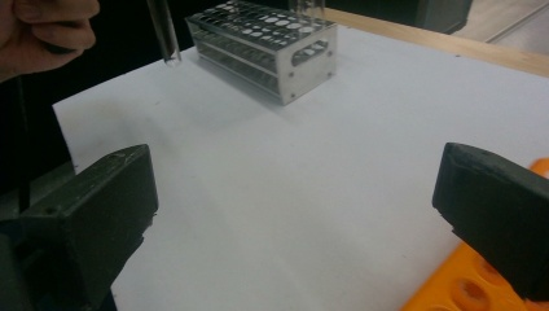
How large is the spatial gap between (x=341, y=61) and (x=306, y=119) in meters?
0.15

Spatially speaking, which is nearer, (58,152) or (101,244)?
(101,244)

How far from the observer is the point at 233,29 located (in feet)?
1.28

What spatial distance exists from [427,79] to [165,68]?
0.42 metres

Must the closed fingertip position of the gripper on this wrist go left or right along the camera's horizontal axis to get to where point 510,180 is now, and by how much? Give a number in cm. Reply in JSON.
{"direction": "right", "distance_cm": 4.5}

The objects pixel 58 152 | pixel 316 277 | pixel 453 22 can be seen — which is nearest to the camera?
pixel 316 277

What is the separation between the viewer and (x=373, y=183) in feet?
0.85

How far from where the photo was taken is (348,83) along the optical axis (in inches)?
15.14

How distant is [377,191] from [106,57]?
1.08 m

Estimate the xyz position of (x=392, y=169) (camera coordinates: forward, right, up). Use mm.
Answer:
(269, 114, -13)

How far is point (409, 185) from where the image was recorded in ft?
0.83

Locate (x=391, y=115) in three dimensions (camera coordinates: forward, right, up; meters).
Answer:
(0.324, 0.136, 0.045)

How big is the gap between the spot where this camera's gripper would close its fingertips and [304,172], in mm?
171

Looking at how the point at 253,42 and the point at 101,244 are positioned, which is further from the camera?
the point at 253,42

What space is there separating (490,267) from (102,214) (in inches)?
7.25

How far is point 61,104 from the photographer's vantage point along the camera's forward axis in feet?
1.52

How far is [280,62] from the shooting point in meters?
0.33

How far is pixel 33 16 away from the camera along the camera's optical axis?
233mm

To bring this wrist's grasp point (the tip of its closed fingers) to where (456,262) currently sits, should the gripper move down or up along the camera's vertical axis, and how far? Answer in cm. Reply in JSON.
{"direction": "down", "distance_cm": 5.3}

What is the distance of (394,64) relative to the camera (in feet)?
1.32

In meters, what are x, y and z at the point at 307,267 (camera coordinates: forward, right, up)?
(0.213, 0.025, -0.085)

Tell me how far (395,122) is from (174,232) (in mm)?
258

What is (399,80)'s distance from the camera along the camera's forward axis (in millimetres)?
372

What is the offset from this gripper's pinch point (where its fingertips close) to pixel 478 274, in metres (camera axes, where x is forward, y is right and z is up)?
(0.036, 0.099, -0.056)

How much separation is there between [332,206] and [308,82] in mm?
191

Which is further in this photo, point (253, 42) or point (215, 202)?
point (253, 42)

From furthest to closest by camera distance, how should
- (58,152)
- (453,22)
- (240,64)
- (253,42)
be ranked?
(453,22) → (58,152) → (240,64) → (253,42)
